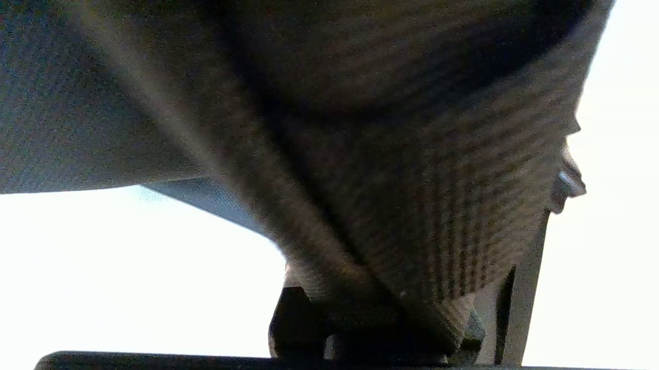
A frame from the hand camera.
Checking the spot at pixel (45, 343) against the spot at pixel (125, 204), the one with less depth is the spot at pixel (45, 343).
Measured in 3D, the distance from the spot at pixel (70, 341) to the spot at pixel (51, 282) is 3.4 in.
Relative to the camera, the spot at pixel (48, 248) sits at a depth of 17.6 in.
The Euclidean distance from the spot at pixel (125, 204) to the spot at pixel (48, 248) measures 4.4 in.
